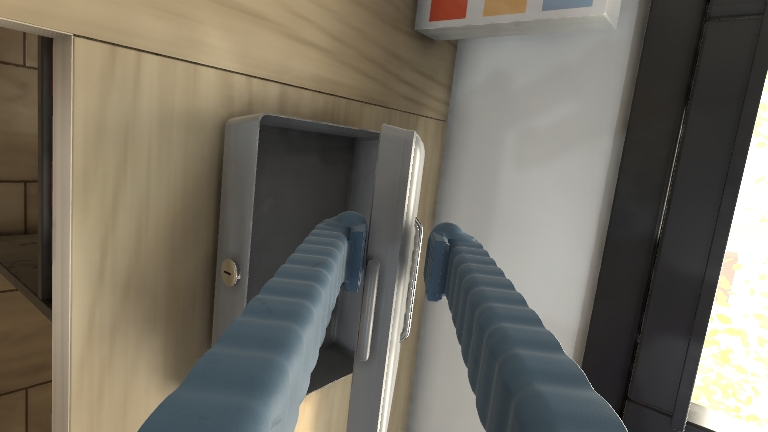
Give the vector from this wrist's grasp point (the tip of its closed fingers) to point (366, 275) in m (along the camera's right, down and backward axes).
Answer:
(-0.020, 0.014, 0.005)

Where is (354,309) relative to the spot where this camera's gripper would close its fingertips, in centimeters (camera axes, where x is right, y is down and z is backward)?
(-4.1, 7.7, -19.2)

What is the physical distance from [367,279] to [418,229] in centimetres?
9.3

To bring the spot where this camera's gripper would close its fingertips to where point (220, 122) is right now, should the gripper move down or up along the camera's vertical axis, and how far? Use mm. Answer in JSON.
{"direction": "up", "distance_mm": 100}

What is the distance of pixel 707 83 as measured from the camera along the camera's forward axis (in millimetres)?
416

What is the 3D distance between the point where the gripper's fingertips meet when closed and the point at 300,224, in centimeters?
16.5

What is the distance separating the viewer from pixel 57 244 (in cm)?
30.6

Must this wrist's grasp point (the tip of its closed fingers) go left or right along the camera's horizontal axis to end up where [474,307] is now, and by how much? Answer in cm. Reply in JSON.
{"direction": "right", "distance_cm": 2.8}

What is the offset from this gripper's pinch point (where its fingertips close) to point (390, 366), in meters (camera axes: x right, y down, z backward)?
(-0.004, 0.080, -0.014)

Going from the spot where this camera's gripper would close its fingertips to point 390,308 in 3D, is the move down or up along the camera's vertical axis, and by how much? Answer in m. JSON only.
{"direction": "down", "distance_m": 0.037}

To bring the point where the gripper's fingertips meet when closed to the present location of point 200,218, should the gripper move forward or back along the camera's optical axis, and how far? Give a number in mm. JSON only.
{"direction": "forward", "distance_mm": 57}

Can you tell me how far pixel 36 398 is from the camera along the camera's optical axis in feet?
3.15

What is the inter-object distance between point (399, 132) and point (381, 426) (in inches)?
8.16

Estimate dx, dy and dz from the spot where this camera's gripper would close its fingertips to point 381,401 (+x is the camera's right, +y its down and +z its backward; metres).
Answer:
(-0.010, 0.105, -0.014)

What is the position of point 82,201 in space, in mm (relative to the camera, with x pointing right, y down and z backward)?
(-196, -9, -292)

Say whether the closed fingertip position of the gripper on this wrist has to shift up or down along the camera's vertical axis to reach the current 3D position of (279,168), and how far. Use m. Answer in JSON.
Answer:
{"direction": "up", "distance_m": 0.069}

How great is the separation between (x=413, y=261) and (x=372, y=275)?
0.09 metres

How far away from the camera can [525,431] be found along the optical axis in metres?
0.10

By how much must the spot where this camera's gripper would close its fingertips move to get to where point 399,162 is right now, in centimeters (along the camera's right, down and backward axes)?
(0.2, -6.0, 1.1)

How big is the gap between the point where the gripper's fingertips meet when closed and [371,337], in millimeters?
60
